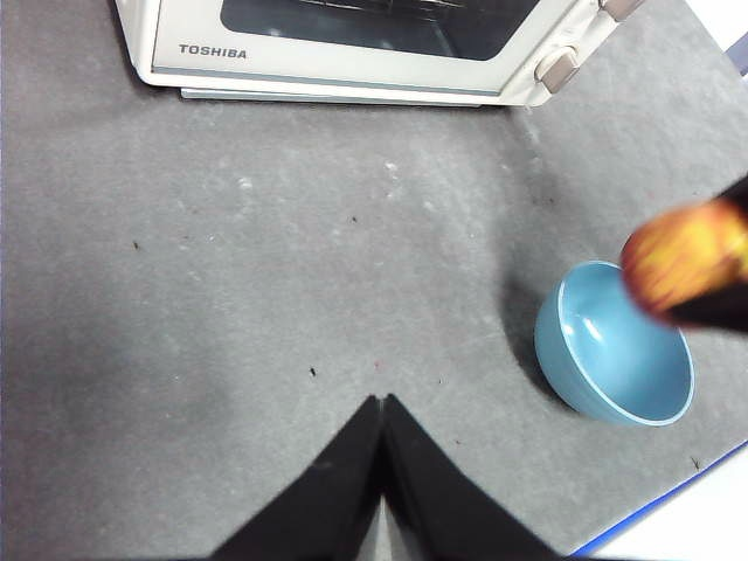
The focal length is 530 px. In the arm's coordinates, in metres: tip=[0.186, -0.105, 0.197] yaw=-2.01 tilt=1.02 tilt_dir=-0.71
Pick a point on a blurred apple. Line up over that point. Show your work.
Blurred apple: at (686, 254)
Going straight down, the gripper lands at: (238, 539)
Error right in the image ≈ 0.181 m
Error up in the image ≈ 0.119 m
Image right, in the arm's axes = (cos(yaw), sin(yaw)) = (cos(-2.01), sin(-2.01)) = (-0.425, -0.905)
Image up, in the arm's axes = (-sin(yaw), cos(yaw)) = (0.905, -0.425)
Move = error right × image right + error up × image up = 0.181 × (-0.425, -0.905) + 0.119 × (0.905, -0.425) = (0.031, -0.214) m
Goal = tip + move = (0.186, -0.105) + (0.031, -0.214) = (0.217, -0.319) m
Length of the move = √(0.031² + (-0.214)²) = 0.216 m
Lined up before the move (within 0.02 m)? 0.216 ≥ 0.02, so no
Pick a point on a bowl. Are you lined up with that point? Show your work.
Bowl: at (615, 357)
Going straight down, the gripper lands at: (238, 539)
Error right in the image ≈ 0.275 m
Error up in the image ≈ 0.146 m
Image right, in the arm's axes = (cos(yaw), sin(yaw)) = (cos(-2.01), sin(-2.01)) = (-0.425, -0.905)
Image up, in the arm's axes = (-sin(yaw), cos(yaw)) = (0.905, -0.425)
Move = error right × image right + error up × image up = 0.275 × (-0.425, -0.905) + 0.146 × (0.905, -0.425) = (0.015, -0.311) m
Goal = tip + move = (0.186, -0.105) + (0.015, -0.311) = (0.201, -0.416) m
Length of the move = √(0.015² + (-0.311)²) = 0.311 m
Lined up (within 0.02 m)? 0.311 ≥ 0.02, so no
